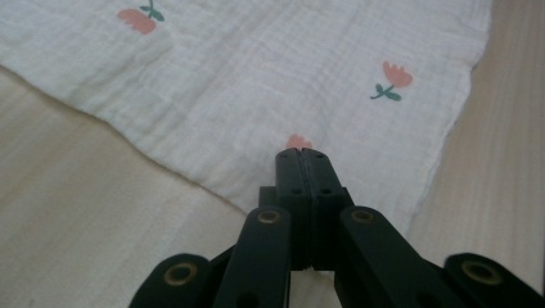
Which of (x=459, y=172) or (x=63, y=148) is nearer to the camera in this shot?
(x=63, y=148)

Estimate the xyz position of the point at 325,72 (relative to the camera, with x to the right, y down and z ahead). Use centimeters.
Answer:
(2.8, -4.1, 14.1)

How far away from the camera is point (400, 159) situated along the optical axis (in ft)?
0.423

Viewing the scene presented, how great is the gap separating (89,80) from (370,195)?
0.129 m

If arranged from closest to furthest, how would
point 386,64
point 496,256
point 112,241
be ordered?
1. point 112,241
2. point 496,256
3. point 386,64

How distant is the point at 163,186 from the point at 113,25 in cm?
8.4

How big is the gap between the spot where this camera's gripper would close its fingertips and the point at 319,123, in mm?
28

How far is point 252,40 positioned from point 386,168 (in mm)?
90

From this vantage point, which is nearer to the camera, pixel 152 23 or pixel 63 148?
pixel 63 148

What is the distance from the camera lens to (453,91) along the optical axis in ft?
0.504

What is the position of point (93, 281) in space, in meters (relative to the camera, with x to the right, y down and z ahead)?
(-0.057, 0.041, 0.089)

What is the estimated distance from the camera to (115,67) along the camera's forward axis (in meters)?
0.121

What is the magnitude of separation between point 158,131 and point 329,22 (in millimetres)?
111

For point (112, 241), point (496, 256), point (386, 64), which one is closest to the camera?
point (112, 241)

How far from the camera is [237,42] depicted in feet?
0.455

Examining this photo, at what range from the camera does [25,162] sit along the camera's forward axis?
9.9cm

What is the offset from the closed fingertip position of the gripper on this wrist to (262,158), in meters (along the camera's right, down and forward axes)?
(-0.014, -0.005, 0.004)

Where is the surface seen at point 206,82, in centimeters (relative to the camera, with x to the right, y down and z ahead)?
(-2.9, -3.2, 12.6)

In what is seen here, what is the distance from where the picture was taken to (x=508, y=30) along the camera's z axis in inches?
7.39

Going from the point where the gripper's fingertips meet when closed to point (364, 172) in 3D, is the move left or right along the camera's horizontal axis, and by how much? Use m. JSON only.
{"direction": "right", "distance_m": 0.030}

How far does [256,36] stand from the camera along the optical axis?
0.142m

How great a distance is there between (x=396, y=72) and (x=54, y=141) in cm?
16.2

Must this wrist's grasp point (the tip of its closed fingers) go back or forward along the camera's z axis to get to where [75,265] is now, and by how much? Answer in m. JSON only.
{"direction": "back", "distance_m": 0.023}

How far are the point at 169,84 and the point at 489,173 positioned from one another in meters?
0.158

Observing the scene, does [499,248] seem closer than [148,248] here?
No

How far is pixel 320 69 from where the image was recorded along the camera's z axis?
0.464 ft

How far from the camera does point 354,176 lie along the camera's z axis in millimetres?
121
